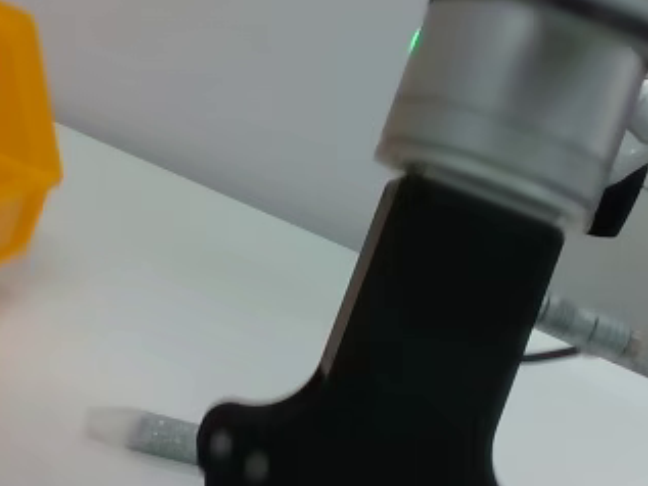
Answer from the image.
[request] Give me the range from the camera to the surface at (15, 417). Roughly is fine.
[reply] about 45 centimetres
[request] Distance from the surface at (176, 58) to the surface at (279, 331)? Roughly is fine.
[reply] about 30 centimetres
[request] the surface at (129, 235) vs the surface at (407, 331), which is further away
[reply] the surface at (129, 235)
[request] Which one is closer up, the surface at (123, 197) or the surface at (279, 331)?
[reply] the surface at (279, 331)
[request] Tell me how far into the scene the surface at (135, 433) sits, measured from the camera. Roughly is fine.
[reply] about 46 centimetres
